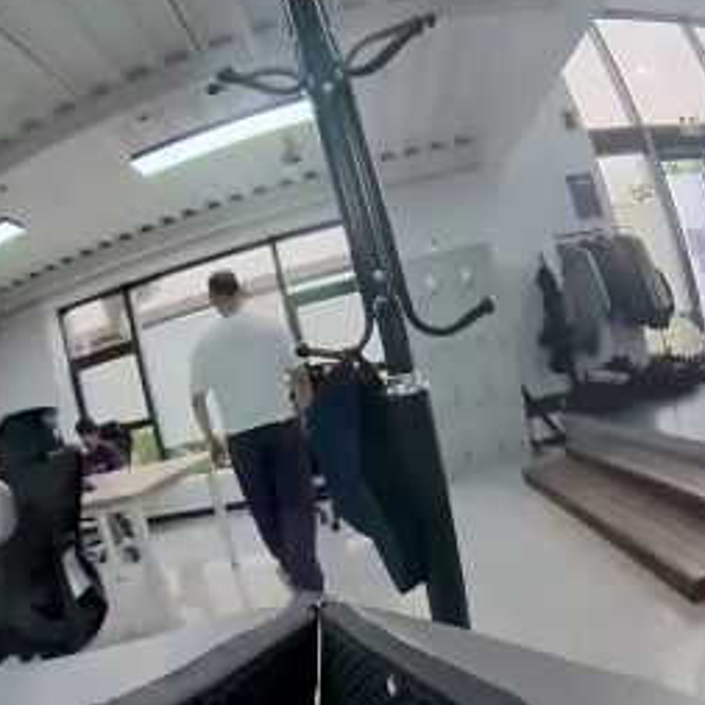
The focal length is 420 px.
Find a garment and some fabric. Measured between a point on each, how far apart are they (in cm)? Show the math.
Garment: at (271, 458), depth ≈ 189.9 cm
Fabric: at (246, 355), depth ≈ 184.9 cm
Difference across the image ≈ 47.9 cm
Depth difference = 189.9 − 184.9 = 5.0 cm
Distance = √(difference across the image² + depth difference²) = √(47.9² + 5.0²) = 48.2 cm
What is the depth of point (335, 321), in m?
3.964
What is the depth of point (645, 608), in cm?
110.8
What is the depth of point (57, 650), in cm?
110.2
